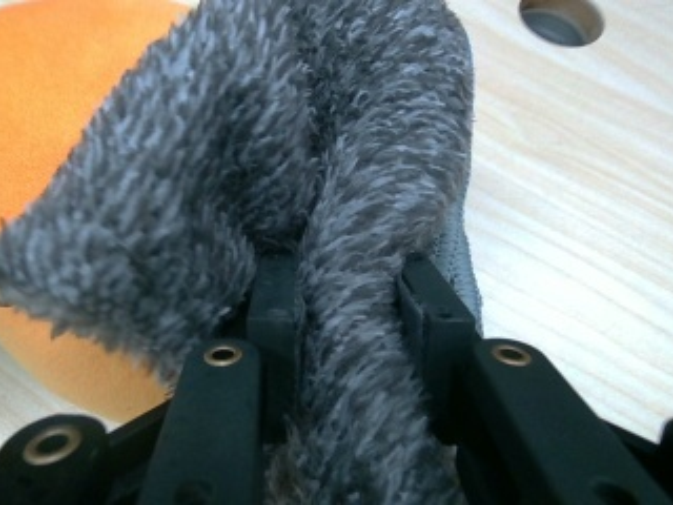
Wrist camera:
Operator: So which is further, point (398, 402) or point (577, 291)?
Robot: Point (577, 291).
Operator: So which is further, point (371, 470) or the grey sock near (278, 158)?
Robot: The grey sock near (278, 158).
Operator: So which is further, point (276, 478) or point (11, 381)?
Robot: Point (11, 381).
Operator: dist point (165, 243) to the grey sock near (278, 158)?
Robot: ~2.9 cm.
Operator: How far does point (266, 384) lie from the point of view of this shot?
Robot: ~7.5 cm.
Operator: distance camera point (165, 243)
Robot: ~7.9 cm.
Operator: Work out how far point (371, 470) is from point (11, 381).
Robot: ~16.6 cm.
